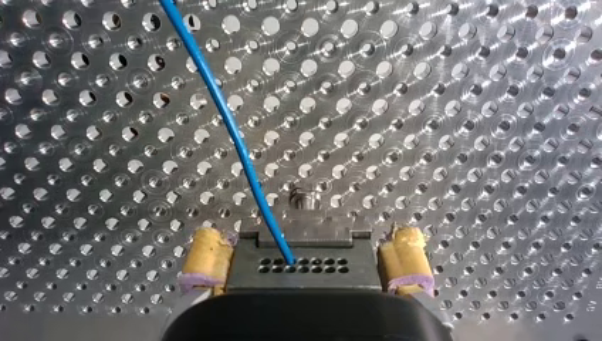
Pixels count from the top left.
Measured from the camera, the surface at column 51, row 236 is 272 millimeters away.
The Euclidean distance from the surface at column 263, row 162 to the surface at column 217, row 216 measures 47 millimeters.
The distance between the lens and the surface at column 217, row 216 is 266 millimeters.
